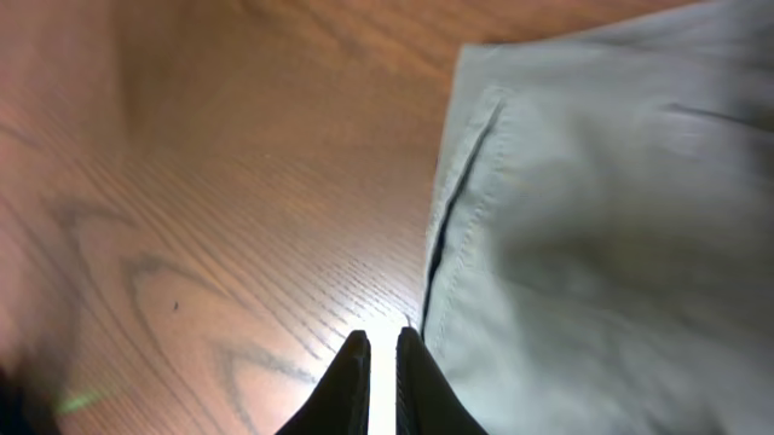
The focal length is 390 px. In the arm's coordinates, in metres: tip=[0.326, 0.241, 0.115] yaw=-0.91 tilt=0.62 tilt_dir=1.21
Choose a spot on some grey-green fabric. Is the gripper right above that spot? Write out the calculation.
Grey-green fabric: pixel (598, 326)
Where the gripper would land: (467, 300)
Error right in the picture ≈ 0.063 m
Error up in the picture ≈ -0.010 m
Picture right, in the arm's axes = (cos(yaw), sin(yaw)) = (cos(-0.91), sin(-0.91)) = (0.614, -0.790)
Picture up, in the arm's axes = (-sin(yaw), cos(yaw)) = (0.790, 0.614)
Move = error right * picture right + error up * picture up = 0.063 * (0.614, -0.790) + (-0.010) * (0.790, 0.614) = (0.031, -0.056) m
New position = tip + move = (0.326, 0.241) + (0.031, -0.056) = (0.357, 0.185) m
Length of the move = sqrt(0.031^2 + (-0.056)^2) = 0.064 m
Lined up (within 0.02 m)? 0.064 >= 0.02, so no
